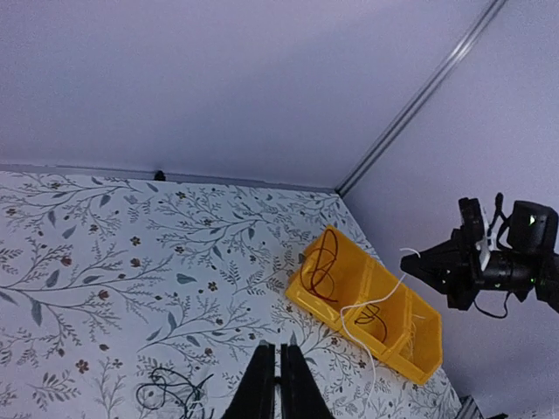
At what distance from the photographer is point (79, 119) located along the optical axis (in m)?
0.404

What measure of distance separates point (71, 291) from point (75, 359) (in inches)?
3.68

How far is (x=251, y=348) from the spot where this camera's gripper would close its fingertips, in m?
0.359

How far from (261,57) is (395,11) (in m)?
0.297

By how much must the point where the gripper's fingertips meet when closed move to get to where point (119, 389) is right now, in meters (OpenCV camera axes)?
(-0.189, 0.169, 0.182)

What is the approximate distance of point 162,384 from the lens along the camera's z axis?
0.309 meters

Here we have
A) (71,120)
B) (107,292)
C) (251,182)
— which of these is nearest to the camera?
(107,292)

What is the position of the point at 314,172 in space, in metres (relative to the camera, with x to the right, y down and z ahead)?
(0.105, -0.091, 0.817)

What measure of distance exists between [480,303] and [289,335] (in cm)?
49.8

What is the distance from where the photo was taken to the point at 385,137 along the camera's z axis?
802mm

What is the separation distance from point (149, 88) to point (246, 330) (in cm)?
41.4

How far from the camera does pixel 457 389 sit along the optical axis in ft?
1.958

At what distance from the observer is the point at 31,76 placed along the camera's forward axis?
12.00 inches

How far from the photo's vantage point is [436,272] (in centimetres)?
35.4

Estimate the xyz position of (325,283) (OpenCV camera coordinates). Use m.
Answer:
(0.098, 0.158, 0.586)

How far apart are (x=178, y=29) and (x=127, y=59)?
9.0cm

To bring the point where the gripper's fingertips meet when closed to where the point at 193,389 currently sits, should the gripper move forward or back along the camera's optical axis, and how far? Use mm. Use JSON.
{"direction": "forward", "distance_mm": 231}

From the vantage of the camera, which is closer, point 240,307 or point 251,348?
point 251,348

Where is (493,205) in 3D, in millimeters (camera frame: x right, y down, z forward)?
(520, 0, 584)

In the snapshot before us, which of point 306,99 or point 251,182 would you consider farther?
point 251,182

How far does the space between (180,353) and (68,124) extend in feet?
1.310

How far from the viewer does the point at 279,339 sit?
1.467 ft

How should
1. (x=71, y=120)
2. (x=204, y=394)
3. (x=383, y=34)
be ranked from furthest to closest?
(x=383, y=34)
(x=71, y=120)
(x=204, y=394)

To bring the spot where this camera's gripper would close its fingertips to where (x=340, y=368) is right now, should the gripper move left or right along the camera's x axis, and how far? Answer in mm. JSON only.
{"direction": "right", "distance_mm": 110}

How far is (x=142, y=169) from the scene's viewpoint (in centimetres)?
55.0

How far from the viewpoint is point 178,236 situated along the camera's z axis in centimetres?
48.2

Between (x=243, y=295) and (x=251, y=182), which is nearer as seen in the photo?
(x=243, y=295)
